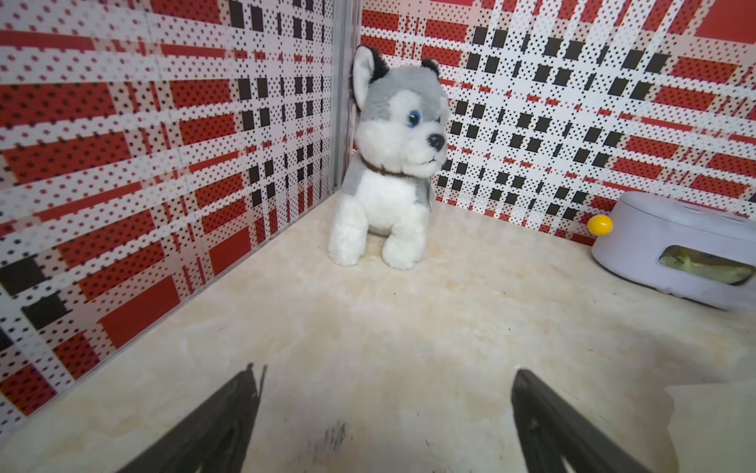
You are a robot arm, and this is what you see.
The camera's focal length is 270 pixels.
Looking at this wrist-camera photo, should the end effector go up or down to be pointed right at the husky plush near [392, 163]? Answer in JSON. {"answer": "up"}
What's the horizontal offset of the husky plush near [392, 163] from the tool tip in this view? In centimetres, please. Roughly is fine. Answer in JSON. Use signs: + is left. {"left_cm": -1}
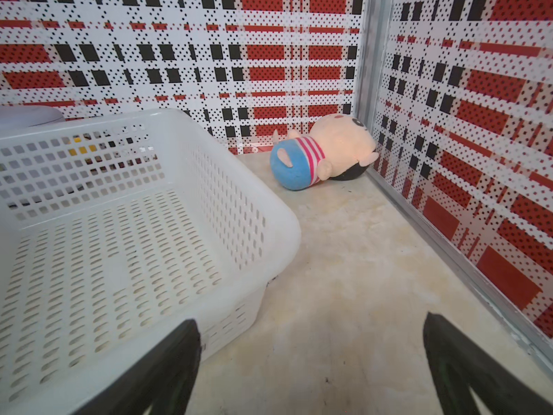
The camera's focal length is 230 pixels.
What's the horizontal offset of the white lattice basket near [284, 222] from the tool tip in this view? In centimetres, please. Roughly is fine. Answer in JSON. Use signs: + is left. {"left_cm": 2}
